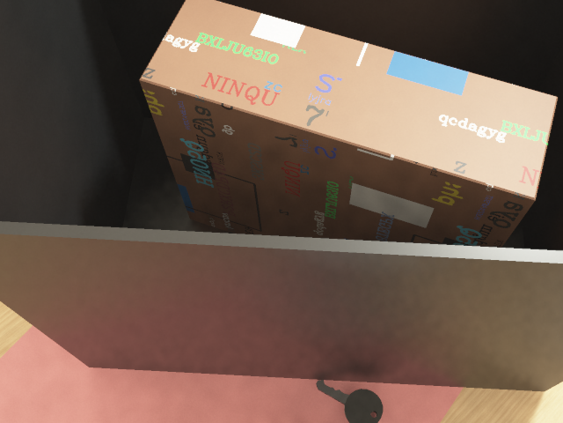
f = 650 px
The point at <262, 283> to the box at pixel <339, 134>, how far?
Answer: Roughly 3.5 in.
Which one is less deep in the scene, the key at pixel <355, 404> or the box at pixel <339, 134>?
Answer: The box.
What is the depth separation between the point at <262, 283> and the point at <274, 191>, the farther of the two?
Answer: Roughly 4.8 in.
In this picture, how far from the camera is the point at <478, 3>?
Answer: Roughly 14.8 in.
Which one is more in the foreground, the point at <525, 114> or the point at <547, 92>?
Answer: The point at <525, 114>.
Could you figure out which of the point at <145, 220> and the point at <321, 145> is farther away?
Answer: The point at <145, 220>.
